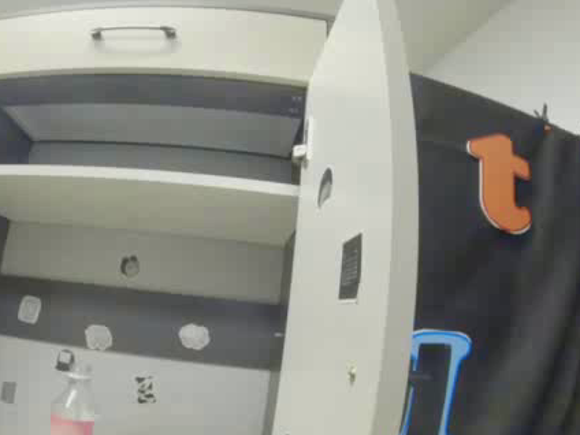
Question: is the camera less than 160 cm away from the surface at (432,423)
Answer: Yes

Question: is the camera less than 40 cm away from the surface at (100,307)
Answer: No

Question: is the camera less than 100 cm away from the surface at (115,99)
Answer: Yes

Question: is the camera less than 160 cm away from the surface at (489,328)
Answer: Yes

